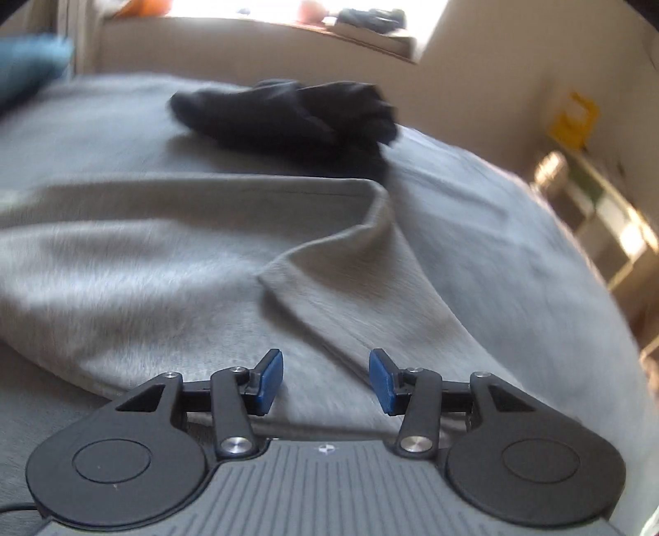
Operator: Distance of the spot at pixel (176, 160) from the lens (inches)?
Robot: It's about 10 in away.
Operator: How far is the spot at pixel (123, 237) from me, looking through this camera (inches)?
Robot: Somewhere near 6 in.
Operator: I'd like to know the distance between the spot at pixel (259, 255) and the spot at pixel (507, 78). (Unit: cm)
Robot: Best guess: 137 cm.
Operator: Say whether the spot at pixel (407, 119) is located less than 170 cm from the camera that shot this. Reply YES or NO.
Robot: YES.
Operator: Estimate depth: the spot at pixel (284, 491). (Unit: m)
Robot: It's about 0.04 m away.
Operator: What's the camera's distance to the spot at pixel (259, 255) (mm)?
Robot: It's roughly 181 mm from the lens.
